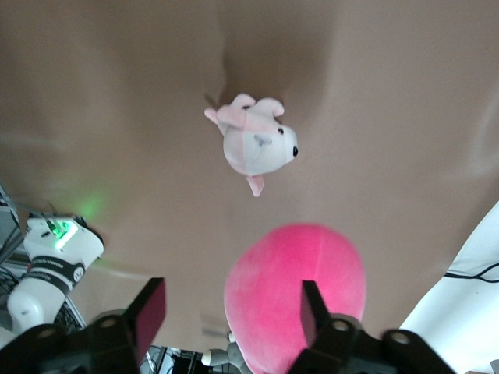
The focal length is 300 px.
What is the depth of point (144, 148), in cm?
65.6
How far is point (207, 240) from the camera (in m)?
0.83
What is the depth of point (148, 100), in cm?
57.8
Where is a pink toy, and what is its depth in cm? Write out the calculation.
Location: (297, 252)
Opposite edges: (233, 334), (354, 248)
Size in the image = sqrt((354 - 233)^2 + (334 - 248)^2) = 148 px
Actual size ≈ 11.5 cm
Distance from the camera = focal length * actual size / size in the image = 300 * 11.5 / 148 = 23.3 cm
